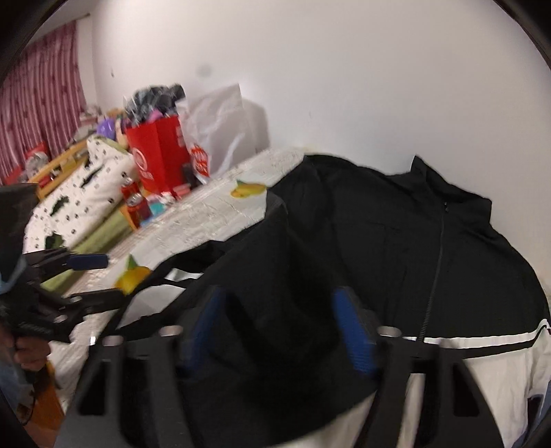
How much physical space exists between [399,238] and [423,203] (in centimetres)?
11.5

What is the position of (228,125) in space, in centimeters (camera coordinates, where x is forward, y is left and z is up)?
(48.9, 12.9, 27.9)

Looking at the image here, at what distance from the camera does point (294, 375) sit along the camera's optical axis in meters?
0.160

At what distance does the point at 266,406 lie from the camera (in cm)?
13.9

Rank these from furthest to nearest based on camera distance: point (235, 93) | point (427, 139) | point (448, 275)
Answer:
point (235, 93) > point (427, 139) > point (448, 275)

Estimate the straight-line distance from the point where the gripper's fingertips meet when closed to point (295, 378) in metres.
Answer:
0.098

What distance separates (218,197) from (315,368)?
0.302 meters

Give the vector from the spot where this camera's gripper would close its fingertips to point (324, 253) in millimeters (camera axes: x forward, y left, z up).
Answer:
(136, -57, 12)

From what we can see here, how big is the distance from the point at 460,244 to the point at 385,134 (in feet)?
0.833

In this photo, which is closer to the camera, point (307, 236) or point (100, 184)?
point (307, 236)

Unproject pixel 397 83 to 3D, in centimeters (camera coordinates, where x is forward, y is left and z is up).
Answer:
(27.2, -21.9, 27.7)

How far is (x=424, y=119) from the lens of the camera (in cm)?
28.2

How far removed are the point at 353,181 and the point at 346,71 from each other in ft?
0.768

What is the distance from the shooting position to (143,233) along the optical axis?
0.299 meters

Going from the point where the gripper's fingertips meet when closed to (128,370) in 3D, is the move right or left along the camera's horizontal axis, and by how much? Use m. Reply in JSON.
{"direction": "left", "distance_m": 0.056}

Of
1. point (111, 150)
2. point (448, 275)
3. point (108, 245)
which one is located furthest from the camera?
point (111, 150)

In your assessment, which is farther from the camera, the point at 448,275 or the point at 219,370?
the point at 448,275

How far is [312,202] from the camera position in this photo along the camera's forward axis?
12.80 inches

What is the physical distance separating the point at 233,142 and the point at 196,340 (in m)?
0.543

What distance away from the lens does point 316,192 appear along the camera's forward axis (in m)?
0.336

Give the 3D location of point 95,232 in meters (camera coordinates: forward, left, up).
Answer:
(0.647, 0.770, 0.004)

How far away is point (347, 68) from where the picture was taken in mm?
311

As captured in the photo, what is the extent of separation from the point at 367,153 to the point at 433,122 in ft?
0.546

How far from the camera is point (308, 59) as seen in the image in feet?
1.126

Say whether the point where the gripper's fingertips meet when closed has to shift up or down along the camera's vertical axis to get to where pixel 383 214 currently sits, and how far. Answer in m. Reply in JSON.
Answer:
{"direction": "up", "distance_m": 0.068}

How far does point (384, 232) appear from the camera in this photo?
0.951 feet
